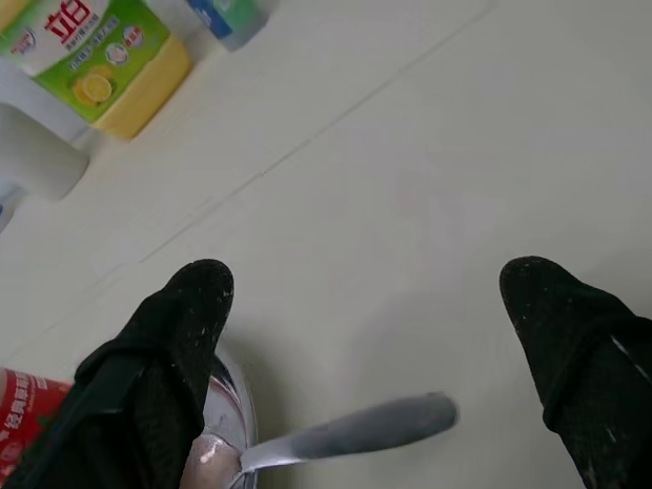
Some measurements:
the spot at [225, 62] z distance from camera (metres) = 0.46
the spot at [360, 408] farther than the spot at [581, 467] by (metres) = 0.09
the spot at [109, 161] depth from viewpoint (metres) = 0.49
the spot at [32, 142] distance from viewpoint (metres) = 0.47
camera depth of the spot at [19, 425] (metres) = 0.22
